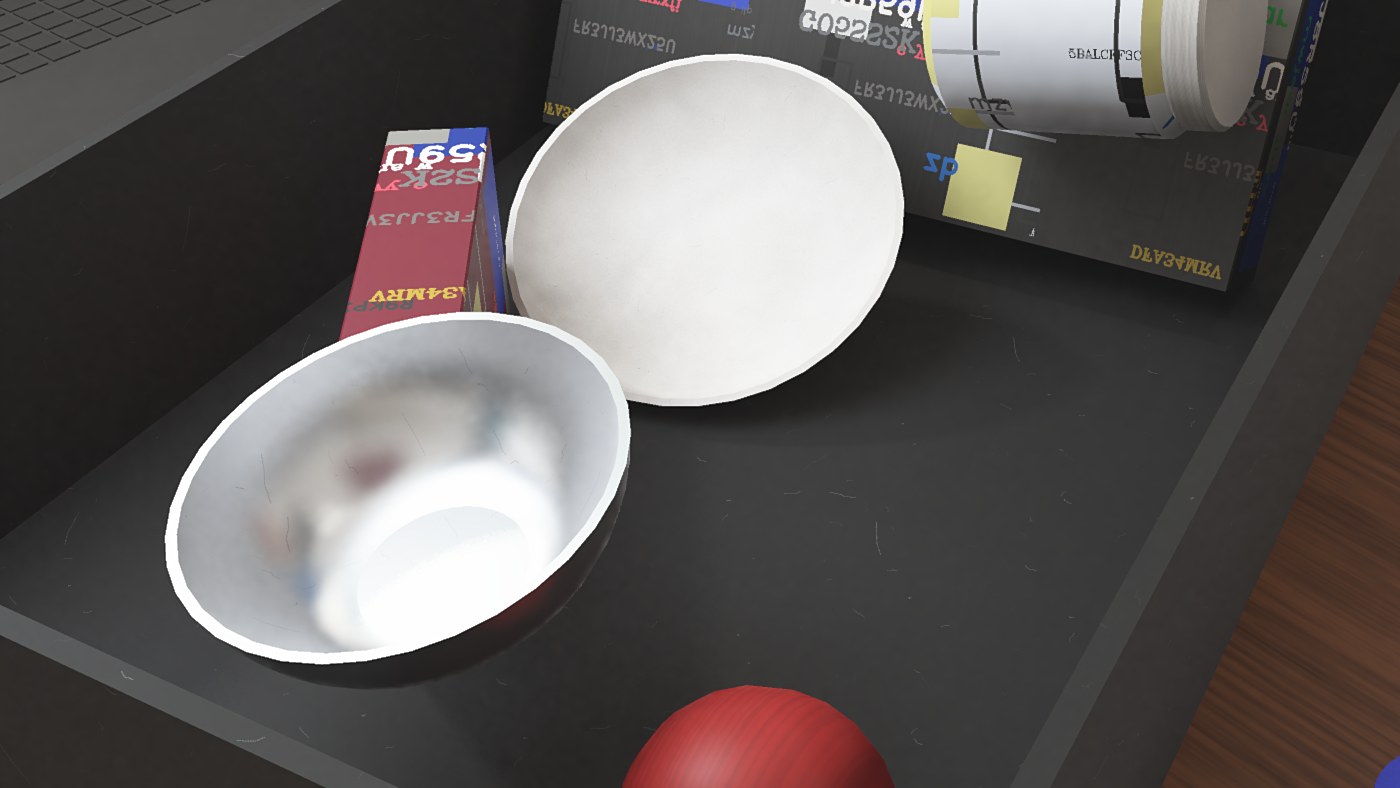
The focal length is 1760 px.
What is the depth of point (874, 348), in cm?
69.9
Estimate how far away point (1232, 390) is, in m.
0.473
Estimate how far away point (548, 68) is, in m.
0.848
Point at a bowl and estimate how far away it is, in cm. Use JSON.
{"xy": [404, 501], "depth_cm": 52.3}
